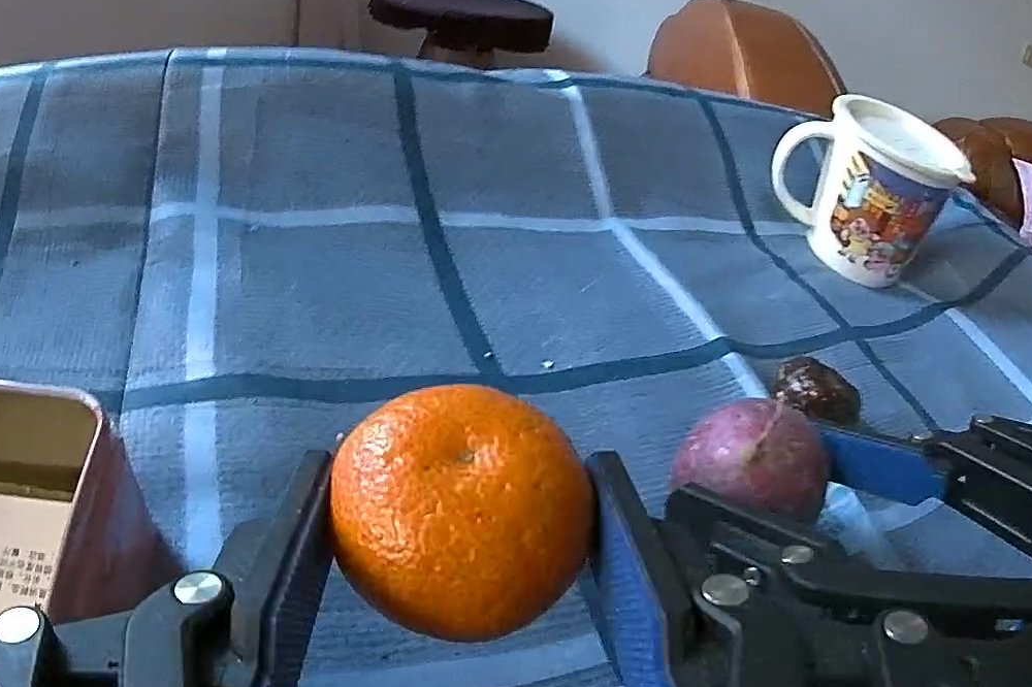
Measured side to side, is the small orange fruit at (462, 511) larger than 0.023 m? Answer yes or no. yes
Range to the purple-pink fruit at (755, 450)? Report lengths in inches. 6.0 in
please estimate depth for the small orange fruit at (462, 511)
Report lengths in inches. 3.6 in
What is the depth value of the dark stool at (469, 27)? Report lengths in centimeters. 188.3 cm
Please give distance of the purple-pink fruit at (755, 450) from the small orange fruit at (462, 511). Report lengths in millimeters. 98 mm
